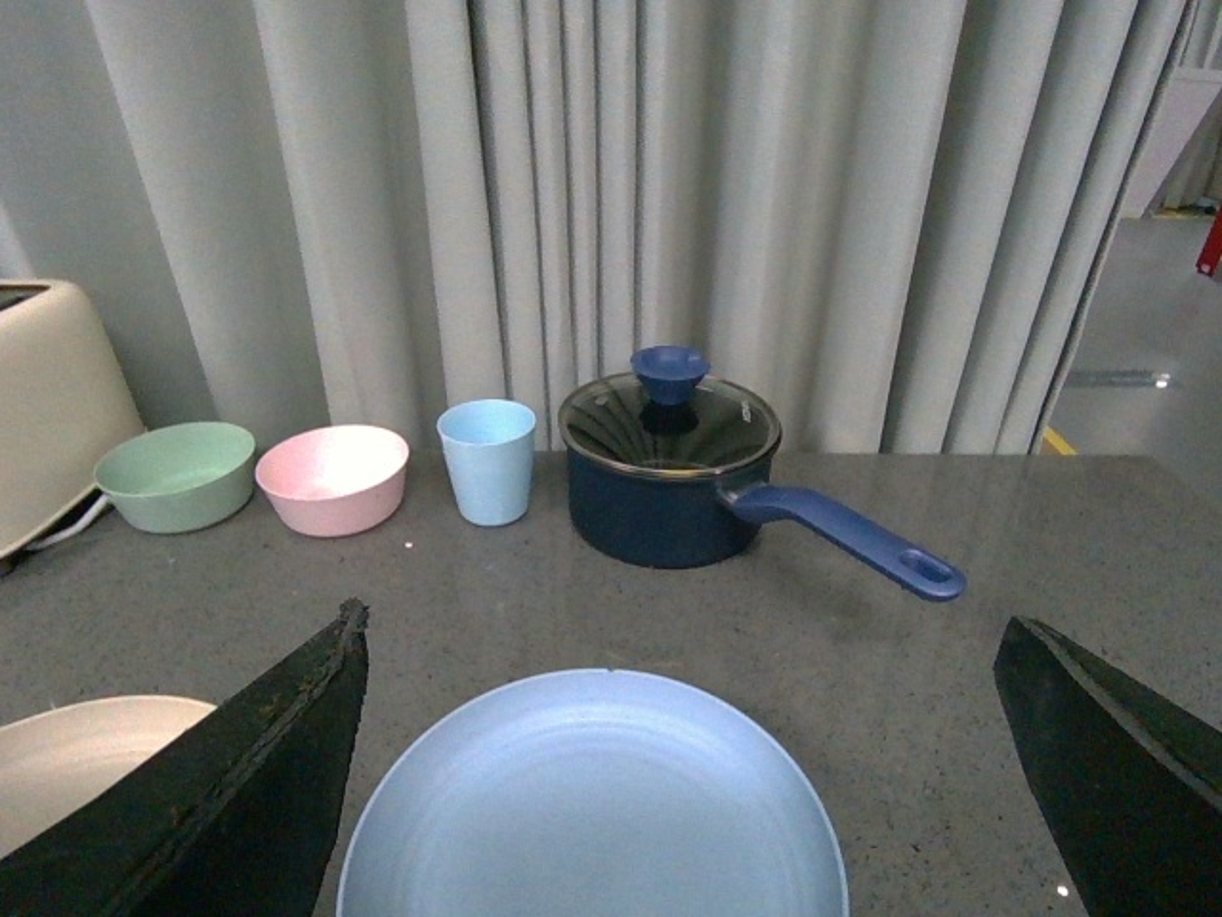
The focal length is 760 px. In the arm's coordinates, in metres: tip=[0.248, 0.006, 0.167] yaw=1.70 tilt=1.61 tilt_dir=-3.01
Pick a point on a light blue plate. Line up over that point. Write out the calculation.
Light blue plate: at (592, 805)
Going straight down, the gripper lands: below the picture
Offset right in the picture ≈ -0.025 m
Offset up in the picture ≈ 0.186 m
Picture right, in the arm's axes = (cos(yaw), sin(yaw)) = (cos(1.70), sin(1.70)) = (-0.129, 0.992)
Picture up, in the arm's axes = (-sin(yaw), cos(yaw)) = (-0.992, -0.129)
Move = offset right × picture right + offset up × picture up = -0.025 × (-0.129, 0.992) + 0.186 × (-0.992, -0.129) = (-0.181, -0.049) m
New position = tip + move = (0.248, 0.006) + (-0.181, -0.049) = (0.067, -0.043) m
Distance to move = √((-0.181)² + (-0.049)²) = 0.188 m
Lined up before the move (within 0.02 m)? 0.188 ≥ 0.02, so no
